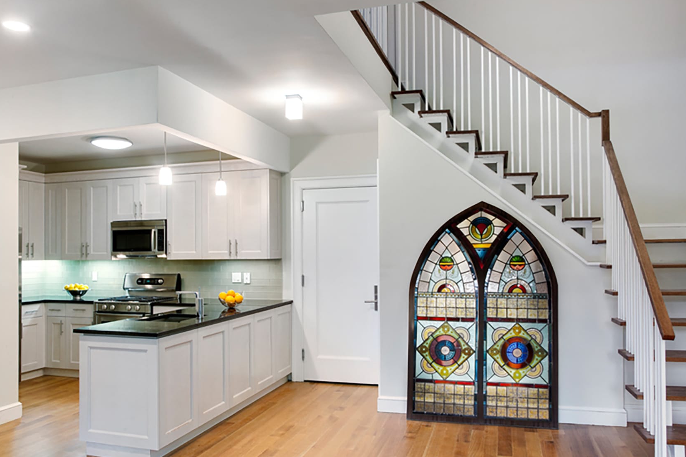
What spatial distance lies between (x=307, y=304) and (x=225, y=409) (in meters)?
1.63

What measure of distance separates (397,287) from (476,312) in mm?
700

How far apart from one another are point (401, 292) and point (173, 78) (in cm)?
251

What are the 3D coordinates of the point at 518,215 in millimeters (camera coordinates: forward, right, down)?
(4425, 1428, -105)

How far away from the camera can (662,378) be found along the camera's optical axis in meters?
2.89

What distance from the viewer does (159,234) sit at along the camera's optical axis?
19.0 feet

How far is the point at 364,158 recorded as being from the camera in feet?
18.4

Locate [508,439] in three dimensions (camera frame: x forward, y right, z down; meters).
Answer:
(3.97, 1.22, 1.57)

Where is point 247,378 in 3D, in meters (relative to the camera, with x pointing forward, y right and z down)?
(4.70, -0.85, 1.33)

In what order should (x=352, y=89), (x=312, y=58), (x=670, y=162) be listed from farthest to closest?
(x=670, y=162)
(x=352, y=89)
(x=312, y=58)

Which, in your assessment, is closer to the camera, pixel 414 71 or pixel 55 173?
pixel 414 71

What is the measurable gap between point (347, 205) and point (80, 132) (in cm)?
274

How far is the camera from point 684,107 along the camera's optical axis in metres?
5.20

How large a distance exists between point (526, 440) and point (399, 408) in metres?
1.07

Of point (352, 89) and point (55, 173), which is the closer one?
point (352, 89)

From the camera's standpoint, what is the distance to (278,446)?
3.80 metres

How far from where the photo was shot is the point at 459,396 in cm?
439

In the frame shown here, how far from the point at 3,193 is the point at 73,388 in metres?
2.20

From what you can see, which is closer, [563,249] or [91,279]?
[563,249]

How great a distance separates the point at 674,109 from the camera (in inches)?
206

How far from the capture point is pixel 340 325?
5.56 metres

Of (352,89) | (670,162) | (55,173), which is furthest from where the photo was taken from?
(55,173)

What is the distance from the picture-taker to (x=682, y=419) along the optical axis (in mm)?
4315
